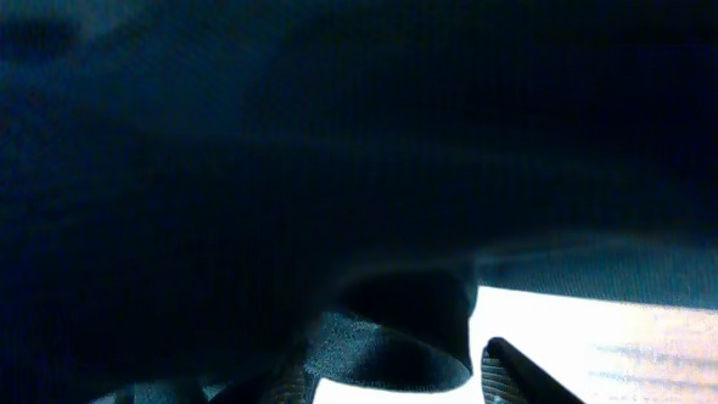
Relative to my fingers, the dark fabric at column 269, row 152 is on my left.
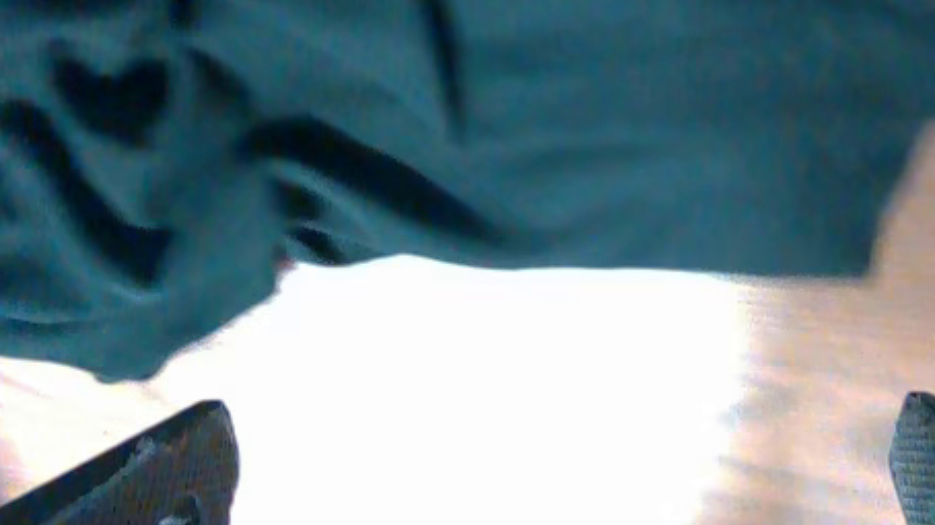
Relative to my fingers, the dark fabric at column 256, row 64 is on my left.
